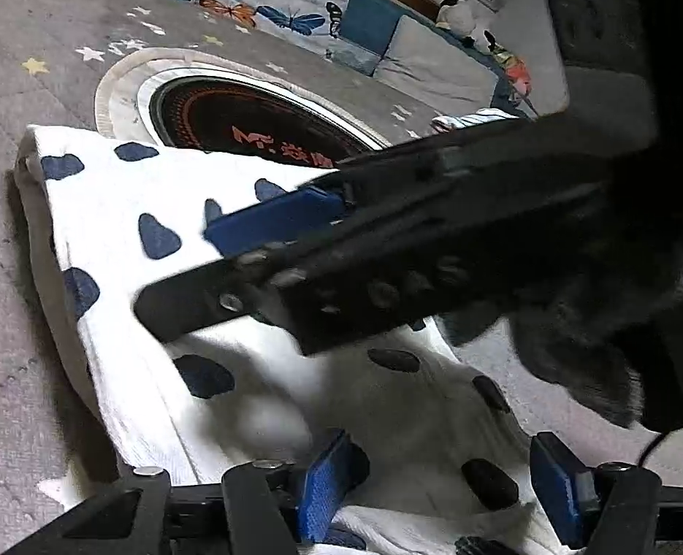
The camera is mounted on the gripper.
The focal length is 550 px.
Question: Please compute the straight-line distance between pixel [535, 9] and pixel [538, 52]. [inches] Spell it out.
Answer: Twelve inches

Question: how about pixel [199, 92], is it farther than 34 inches from the camera
Reply YES or NO.
Answer: NO

Question: Please verify whether the lens is less than 200 inches from pixel [535, 9]. Reply YES or NO.
Answer: YES

Question: What's the depth to pixel [509, 65], in inches? Spell it out.
Answer: Ninety-nine inches

Question: Of pixel [538, 52] and pixel [585, 83], is the latter farther from the camera? Reply YES or NO.
Answer: NO

Question: What's the length of the vector from pixel [509, 65] to pixel [585, 83], in inches? Spell it out.
Answer: One hundred five inches

Question: What's the camera's distance to pixel [15, 66], in inches? Spell it out.
Answer: Eleven inches

Question: Let me check the distance from pixel [49, 272] to pixel [15, 66]. [inches] Spell it out.
Answer: Eight inches

